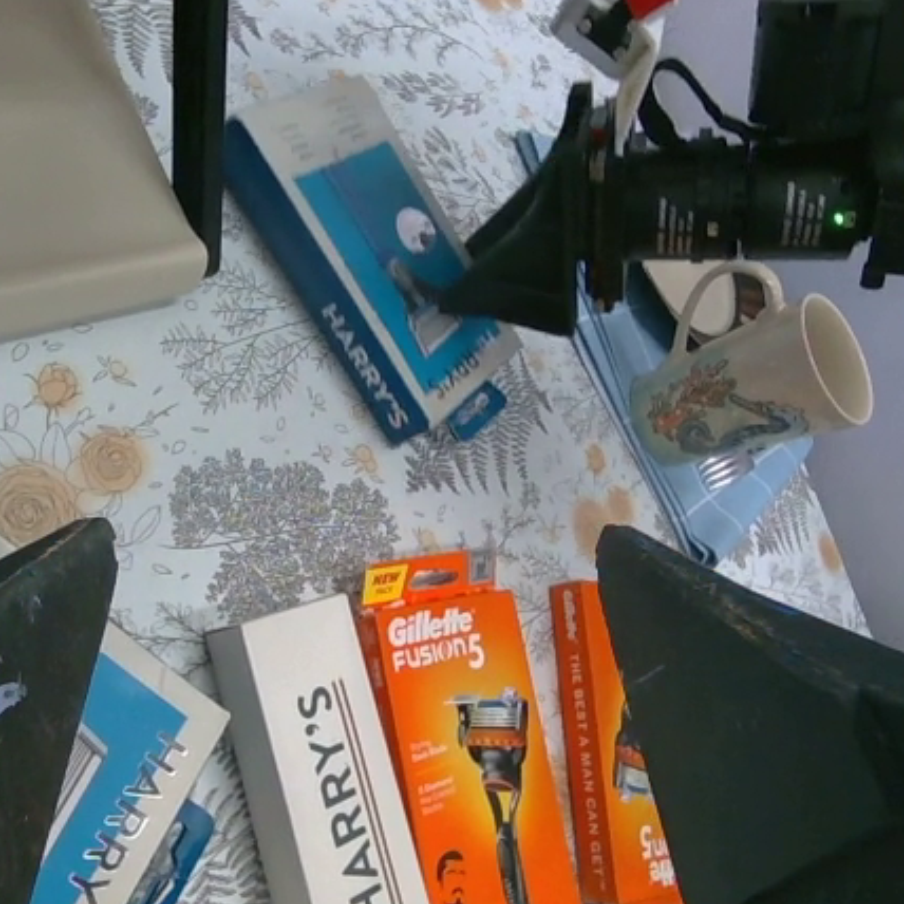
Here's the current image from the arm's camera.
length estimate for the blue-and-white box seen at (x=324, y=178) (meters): 0.217
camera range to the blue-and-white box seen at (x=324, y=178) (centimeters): 44.4
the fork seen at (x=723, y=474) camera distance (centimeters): 67.4
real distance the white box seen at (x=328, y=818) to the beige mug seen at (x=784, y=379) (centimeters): 39.7
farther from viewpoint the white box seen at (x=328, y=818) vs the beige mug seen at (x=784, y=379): beige mug
